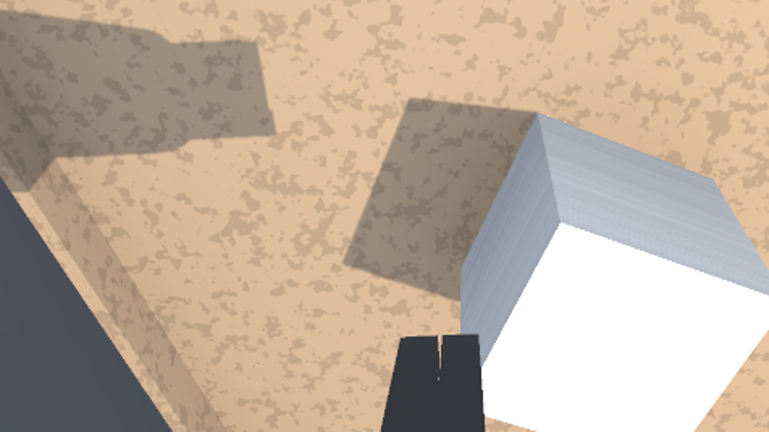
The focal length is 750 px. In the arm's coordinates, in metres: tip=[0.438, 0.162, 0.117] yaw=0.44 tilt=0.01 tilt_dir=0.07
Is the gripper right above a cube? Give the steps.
Cube: pixel (611, 295)
Going straight down, the gripper lands at: (449, 143)
Offset right in the picture ≈ 0.034 m
Offset up in the picture ≈ -0.010 m
Picture right, in the arm's axes = (cos(yaw), sin(yaw)) = (cos(0.44), sin(0.44)) = (0.905, 0.426)
Picture up, in the arm's axes = (-sin(yaw), cos(yaw)) = (-0.426, 0.905)
Move = offset right · picture right + offset up · picture up = 0.034 · (0.905, 0.426) + (-0.010) · (-0.426, 0.905) = (0.035, 0.005) m
Target = tip + move = (0.438, 0.162) + (0.035, 0.005) = (0.473, 0.167) m
Length of the move = √(0.035² + 0.005²) = 0.035 m
Lined up (within 0.02 m)? 0.035 ≥ 0.02, so no
